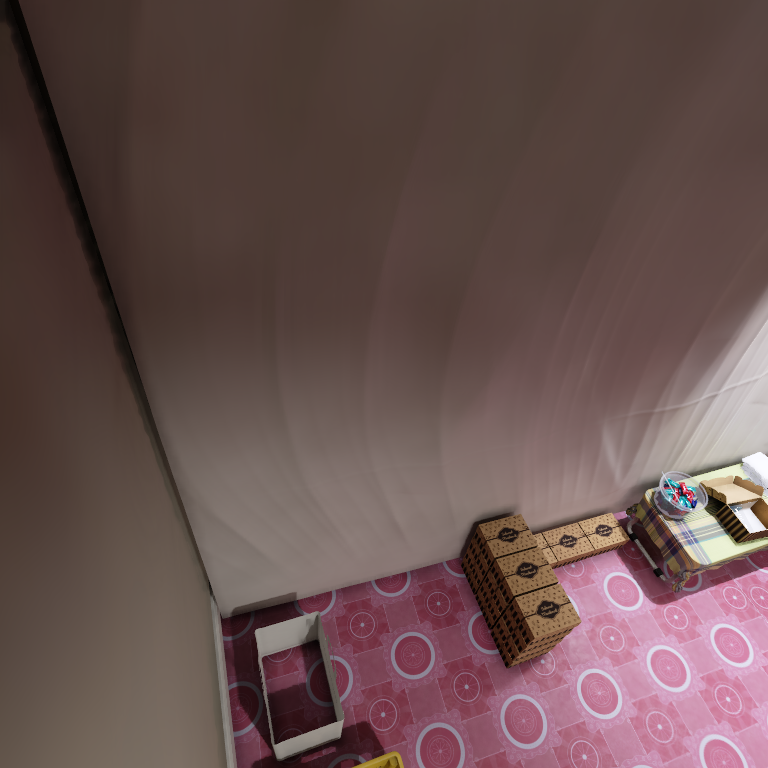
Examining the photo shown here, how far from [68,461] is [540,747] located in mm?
1508

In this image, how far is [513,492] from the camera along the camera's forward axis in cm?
153.6

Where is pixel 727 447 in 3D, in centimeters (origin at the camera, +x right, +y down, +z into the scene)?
(126.3, 23.3, 186.2)

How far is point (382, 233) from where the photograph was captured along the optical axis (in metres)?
0.797

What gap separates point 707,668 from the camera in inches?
62.85

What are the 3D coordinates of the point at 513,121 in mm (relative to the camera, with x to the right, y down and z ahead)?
(187, -380, 733)

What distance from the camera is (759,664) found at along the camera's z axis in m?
1.621

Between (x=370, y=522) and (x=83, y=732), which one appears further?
(x=370, y=522)

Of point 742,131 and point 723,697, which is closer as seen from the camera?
point 742,131

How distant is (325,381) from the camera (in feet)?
3.218

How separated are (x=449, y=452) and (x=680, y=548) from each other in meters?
0.968

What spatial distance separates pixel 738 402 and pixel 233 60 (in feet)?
5.835

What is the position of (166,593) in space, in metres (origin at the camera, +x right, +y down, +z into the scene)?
(-0.361, 0.348, 0.841)

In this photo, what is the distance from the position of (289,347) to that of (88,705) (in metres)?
0.588

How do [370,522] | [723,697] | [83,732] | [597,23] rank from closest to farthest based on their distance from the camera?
[83,732]
[597,23]
[370,522]
[723,697]

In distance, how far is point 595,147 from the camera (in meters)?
0.814

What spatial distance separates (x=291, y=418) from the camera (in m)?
1.017

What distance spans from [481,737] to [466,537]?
542 millimetres

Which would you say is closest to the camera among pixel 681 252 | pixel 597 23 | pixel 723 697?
pixel 597 23

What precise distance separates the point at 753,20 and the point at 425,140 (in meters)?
0.541

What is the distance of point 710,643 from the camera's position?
165.2 cm

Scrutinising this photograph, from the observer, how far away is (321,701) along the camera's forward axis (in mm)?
1430

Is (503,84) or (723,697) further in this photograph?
(723,697)
